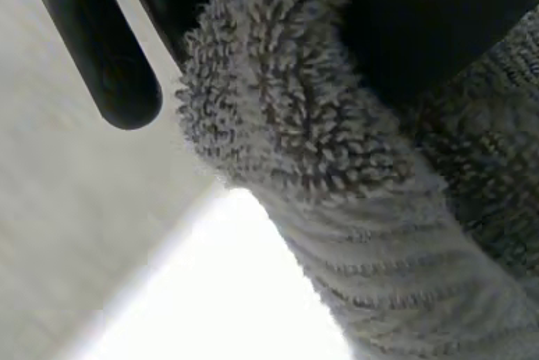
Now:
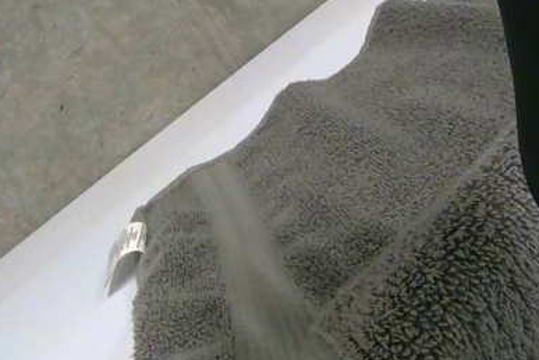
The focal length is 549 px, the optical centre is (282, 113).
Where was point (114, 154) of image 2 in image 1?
[152, 244]
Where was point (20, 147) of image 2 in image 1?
[49, 254]
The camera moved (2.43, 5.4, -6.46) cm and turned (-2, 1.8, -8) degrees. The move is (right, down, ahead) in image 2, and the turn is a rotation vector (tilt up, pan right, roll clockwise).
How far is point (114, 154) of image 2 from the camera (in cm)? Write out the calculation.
In image 1: (152, 244)
Lens distortion: small
With the camera's turn undone = (152, 244) rotated by (2, -1.8, 8) degrees = (119, 204)
Shift in y = 204 - 154 = 50 px
Pixels from centre = 204 - 113 = 91 px
Depth = (focal length * move down - pixels from centre * move ahead) / shift = (549 * 5.4 - 91 * (-6.46)) / 50 = (2964.6 - (-587.86)) / 50 = 3552.46 / 50 = 71.0 cm
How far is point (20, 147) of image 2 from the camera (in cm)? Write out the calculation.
In image 1: (49, 254)
Lens distortion: small
With the camera's turn undone = (49, 254) rotated by (2, -1.8, 8) degrees = (14, 201)
Shift in y = 201 - 147 = 54 px
Pixels from centre = 201 - 113 = 88 px
Depth = (focal length * move down - pixels from centre * move ahead) / shift = (549 * 5.4 - 88 * (-6.46)) / 54 = (2964.6 - (-568.48)) / 54 = 3533.08 / 54 = 65.4 cm
